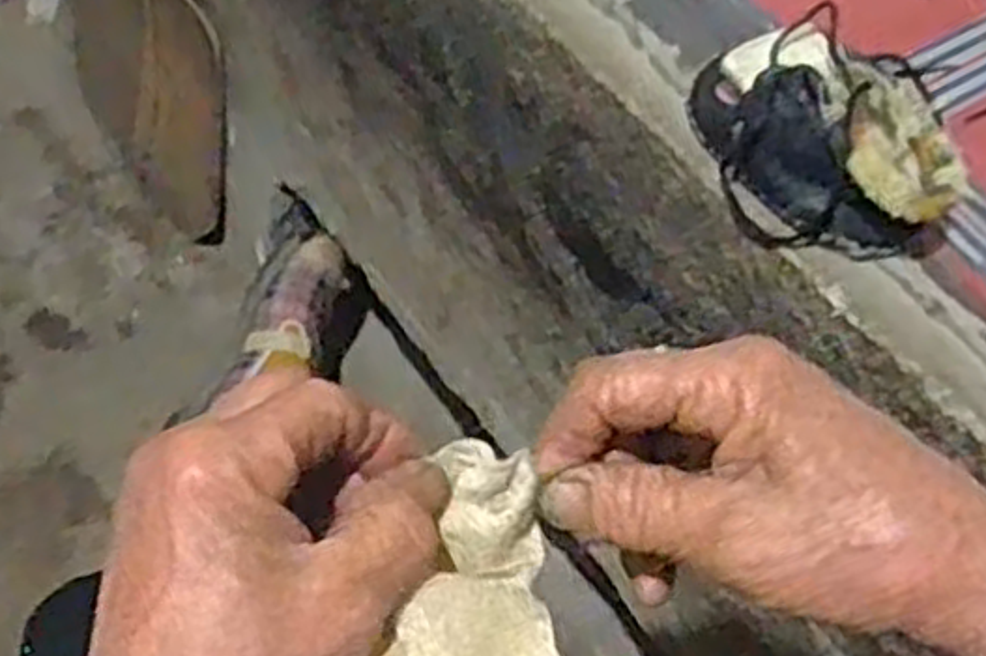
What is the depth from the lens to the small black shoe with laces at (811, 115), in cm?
52.7
